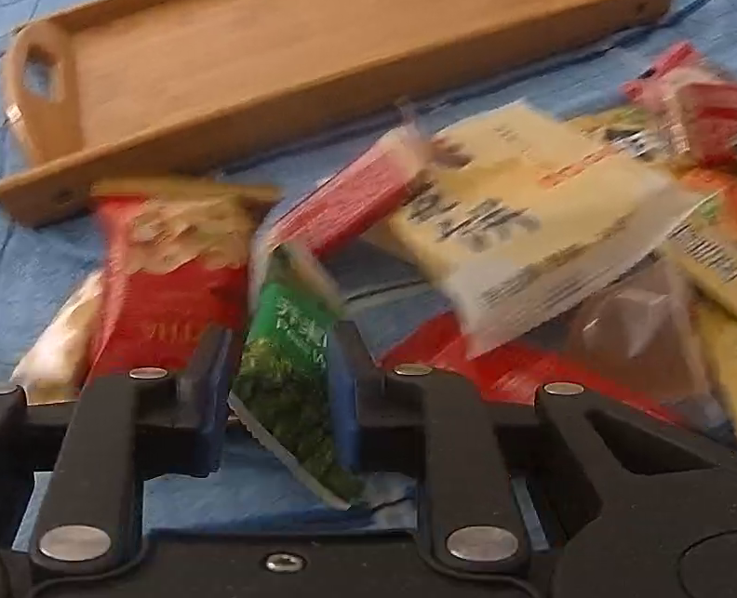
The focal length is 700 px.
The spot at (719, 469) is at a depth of 75 millimeters.
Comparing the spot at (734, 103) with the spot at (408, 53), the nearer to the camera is the spot at (734, 103).
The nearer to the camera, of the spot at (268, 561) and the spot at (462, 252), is the spot at (268, 561).
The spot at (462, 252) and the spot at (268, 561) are 137 millimeters apart.
